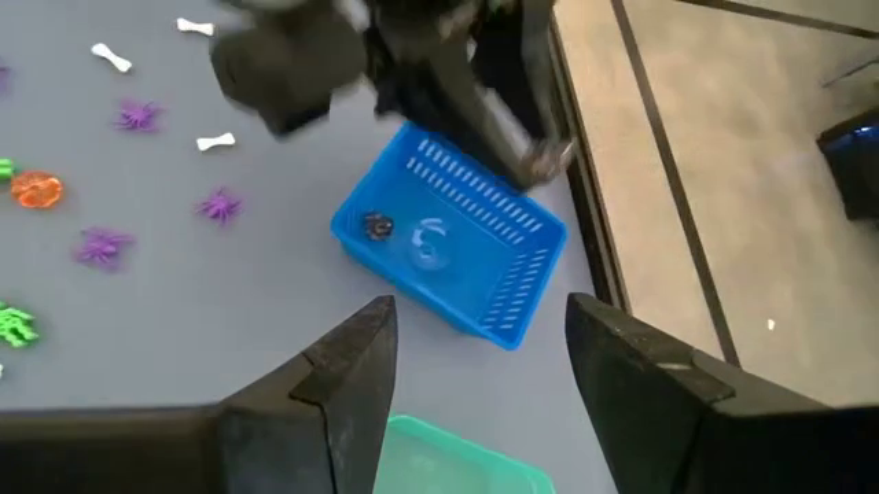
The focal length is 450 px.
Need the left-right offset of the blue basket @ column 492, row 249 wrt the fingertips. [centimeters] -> 4 cm to the right
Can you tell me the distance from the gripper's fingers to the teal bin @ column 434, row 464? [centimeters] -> 25 cm
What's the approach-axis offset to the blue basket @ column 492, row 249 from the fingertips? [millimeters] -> 265 mm
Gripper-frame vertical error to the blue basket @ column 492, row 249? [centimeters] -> 8 cm down
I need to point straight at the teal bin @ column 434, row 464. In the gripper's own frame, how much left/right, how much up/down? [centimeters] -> 1 cm to the left and 20 cm down
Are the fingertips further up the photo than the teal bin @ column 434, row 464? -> yes
